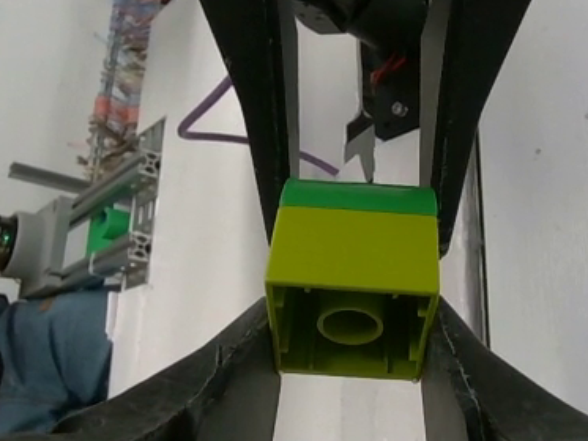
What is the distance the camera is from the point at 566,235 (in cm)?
36.1

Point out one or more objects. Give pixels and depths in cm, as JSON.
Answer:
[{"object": "yellow-green brick", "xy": [353, 282], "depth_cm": 11.1}]

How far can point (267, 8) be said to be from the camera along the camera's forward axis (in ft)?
0.385

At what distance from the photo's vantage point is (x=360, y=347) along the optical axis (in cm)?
14.0

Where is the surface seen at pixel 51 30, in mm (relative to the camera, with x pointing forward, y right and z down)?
(2345, -860, -679)

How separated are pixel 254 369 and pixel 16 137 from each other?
2.284m

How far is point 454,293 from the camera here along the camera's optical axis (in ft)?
1.361

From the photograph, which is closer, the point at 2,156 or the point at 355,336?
the point at 355,336

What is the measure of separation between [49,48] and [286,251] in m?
2.449

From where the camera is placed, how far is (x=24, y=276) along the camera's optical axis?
3.445 ft

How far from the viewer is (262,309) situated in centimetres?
13.2

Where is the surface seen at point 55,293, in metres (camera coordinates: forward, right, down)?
(1.037, -0.375, 0.117)

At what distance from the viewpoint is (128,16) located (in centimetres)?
232.2

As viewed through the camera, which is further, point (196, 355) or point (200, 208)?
point (200, 208)

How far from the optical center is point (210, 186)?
759mm

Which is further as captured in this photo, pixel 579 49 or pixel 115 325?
pixel 115 325

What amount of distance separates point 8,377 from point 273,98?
3.246ft

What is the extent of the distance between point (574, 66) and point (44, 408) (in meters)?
0.899
